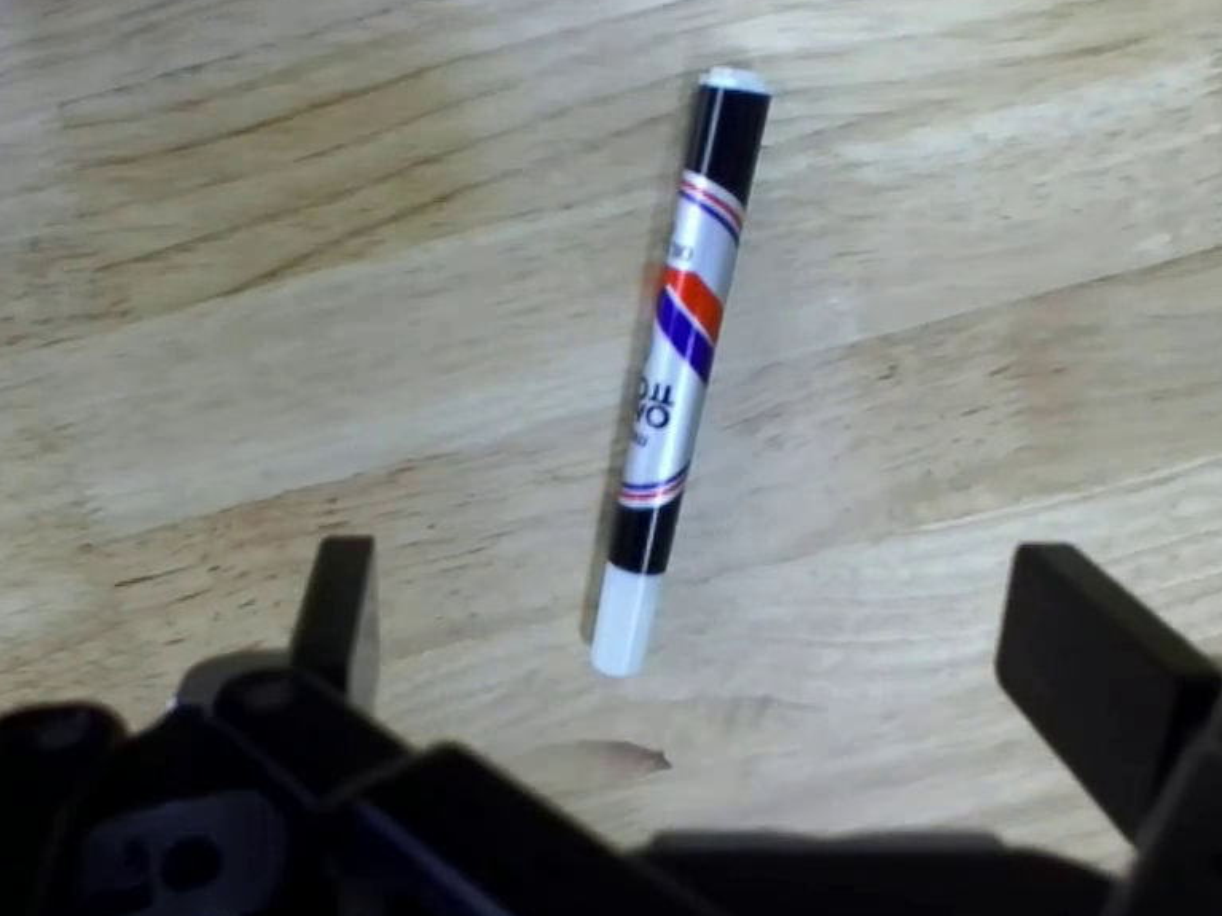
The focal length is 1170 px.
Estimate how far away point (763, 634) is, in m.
0.31
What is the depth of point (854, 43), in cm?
26.4
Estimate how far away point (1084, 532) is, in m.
0.30
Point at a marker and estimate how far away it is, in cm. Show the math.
Position in the image: (730, 120)
Endpoints: (608, 675), (739, 71)
Size in pixels = sqrt((739 - 608)^2 + (675 - 71)^2) = 618 px
True size: about 14.7 cm
Depth = focal length * true size / size in pixels = 1170 * 14.7 / 618 = 27.8 cm
